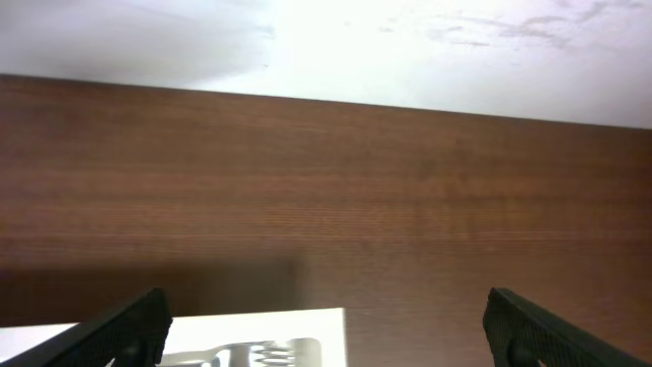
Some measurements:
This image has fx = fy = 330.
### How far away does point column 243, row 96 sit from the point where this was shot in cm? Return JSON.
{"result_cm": 34.5}

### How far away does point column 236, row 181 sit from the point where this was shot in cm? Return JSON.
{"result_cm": 32.1}

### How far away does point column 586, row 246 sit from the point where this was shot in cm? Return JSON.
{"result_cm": 37.8}

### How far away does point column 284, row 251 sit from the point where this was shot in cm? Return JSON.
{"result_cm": 31.2}

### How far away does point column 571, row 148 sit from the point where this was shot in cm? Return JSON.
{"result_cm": 40.9}

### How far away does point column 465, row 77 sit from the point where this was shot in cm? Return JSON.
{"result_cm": 32.1}

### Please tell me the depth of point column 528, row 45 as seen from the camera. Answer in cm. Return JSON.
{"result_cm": 27.5}

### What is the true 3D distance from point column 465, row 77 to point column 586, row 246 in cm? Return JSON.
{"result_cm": 24.8}

